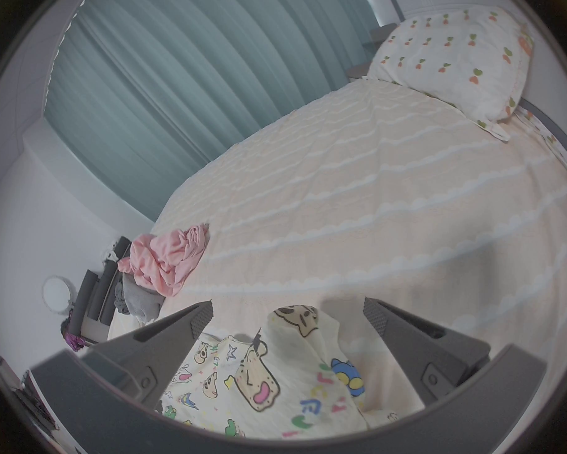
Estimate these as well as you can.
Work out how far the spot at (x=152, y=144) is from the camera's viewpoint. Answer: 117.7 cm.
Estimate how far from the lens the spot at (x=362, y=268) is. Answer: 17.7 cm.
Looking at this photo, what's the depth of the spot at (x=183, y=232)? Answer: 41.6 cm.
